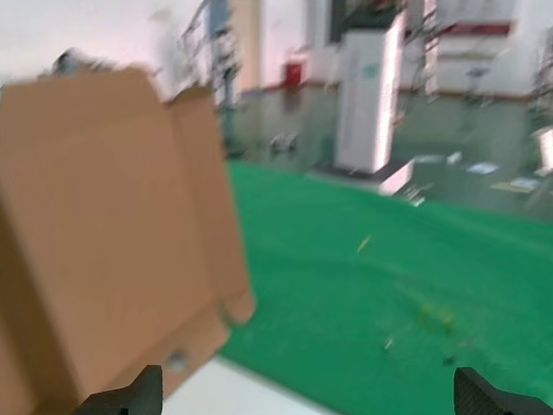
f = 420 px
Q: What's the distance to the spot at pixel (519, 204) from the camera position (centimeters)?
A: 284.8 centimeters
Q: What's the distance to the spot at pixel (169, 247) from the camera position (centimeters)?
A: 43.8 centimeters
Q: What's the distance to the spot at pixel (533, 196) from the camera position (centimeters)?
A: 297.0 centimeters
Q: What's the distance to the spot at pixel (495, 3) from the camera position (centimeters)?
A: 588.5 centimeters
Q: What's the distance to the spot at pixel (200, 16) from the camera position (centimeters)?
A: 561.2 centimeters
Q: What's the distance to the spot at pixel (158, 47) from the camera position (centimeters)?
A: 524.6 centimeters
